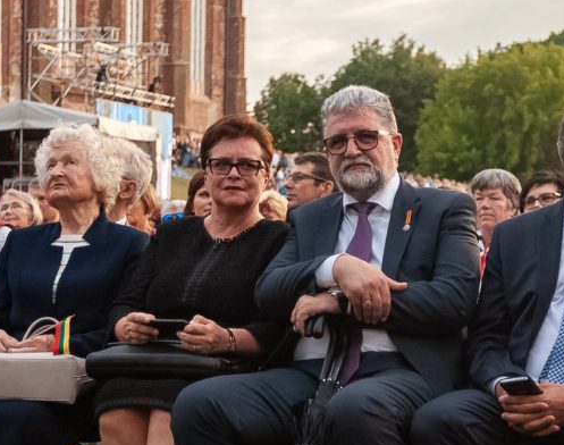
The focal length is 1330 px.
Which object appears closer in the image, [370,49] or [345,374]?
[345,374]

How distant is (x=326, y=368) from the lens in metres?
4.96

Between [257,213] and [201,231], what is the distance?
0.25 metres

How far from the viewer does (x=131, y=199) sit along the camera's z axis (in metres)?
7.15

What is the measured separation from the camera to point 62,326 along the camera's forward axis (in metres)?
5.49

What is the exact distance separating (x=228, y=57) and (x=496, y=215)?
5092 cm

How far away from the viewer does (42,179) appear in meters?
5.99

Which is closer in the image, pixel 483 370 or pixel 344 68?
pixel 483 370

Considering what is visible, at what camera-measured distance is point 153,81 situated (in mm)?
54014

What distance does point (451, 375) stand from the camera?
4.97 m

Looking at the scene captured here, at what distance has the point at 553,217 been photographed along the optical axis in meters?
5.10

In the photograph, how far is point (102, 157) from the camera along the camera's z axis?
5.97m

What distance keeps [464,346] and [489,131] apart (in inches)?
2330

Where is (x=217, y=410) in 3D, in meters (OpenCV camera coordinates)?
(-0.23, 0.66, 4.69)

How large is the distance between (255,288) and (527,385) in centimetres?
119

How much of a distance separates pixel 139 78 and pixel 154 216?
4428 centimetres

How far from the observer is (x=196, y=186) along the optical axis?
8.41 metres

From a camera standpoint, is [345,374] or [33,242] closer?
[345,374]

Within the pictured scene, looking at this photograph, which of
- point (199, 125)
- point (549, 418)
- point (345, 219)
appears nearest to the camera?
point (549, 418)

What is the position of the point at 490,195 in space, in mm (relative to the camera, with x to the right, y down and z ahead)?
(1355, -172, 8755)

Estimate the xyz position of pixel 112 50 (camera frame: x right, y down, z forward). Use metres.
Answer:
(-6.23, -6.34, 49.03)

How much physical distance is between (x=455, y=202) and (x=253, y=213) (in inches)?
34.9

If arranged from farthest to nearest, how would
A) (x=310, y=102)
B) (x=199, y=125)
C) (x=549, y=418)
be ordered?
(x=310, y=102) > (x=199, y=125) > (x=549, y=418)
